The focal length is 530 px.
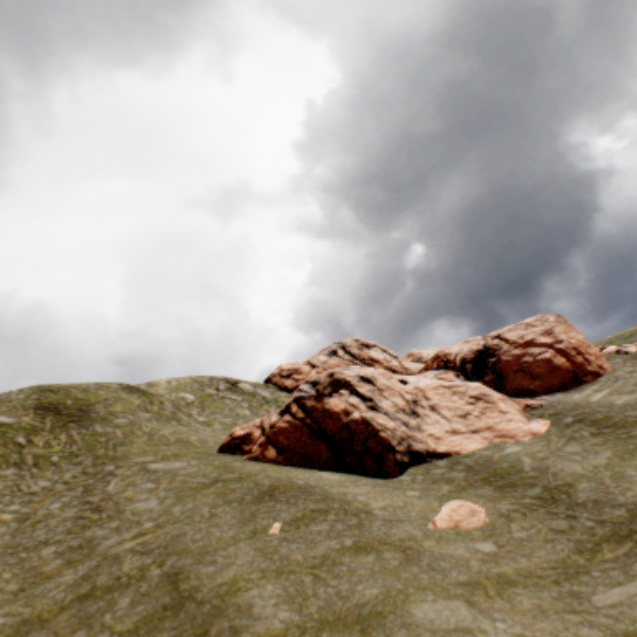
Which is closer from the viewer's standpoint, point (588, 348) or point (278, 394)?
point (588, 348)

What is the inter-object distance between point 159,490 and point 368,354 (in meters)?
33.0

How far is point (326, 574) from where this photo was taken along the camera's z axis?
1641 cm

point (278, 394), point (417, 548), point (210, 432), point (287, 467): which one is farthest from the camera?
point (278, 394)

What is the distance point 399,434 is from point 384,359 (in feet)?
94.1

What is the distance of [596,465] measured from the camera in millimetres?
21252

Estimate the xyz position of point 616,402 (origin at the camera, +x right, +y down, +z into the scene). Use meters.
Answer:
(15.94, 4.59, 27.15)

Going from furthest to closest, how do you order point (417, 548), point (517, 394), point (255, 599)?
point (517, 394) > point (417, 548) > point (255, 599)

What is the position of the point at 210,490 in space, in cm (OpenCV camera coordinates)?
(-502, 828, 2544)

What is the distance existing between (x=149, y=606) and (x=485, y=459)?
16020mm

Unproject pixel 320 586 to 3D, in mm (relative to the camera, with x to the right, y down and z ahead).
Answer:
(100, 8139, 15858)

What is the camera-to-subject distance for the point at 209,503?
23890 mm

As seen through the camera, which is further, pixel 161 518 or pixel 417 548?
pixel 161 518

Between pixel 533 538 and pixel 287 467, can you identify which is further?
pixel 287 467

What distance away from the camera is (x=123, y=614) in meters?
16.7

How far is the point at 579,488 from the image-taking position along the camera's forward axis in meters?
19.9

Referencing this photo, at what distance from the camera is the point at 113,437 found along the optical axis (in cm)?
3566

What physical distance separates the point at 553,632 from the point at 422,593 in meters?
3.56

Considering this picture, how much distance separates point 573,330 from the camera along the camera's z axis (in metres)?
35.5

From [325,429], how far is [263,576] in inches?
509

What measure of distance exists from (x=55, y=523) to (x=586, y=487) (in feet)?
78.1

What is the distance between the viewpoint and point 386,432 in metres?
27.8

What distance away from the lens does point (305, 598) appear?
50.6 ft
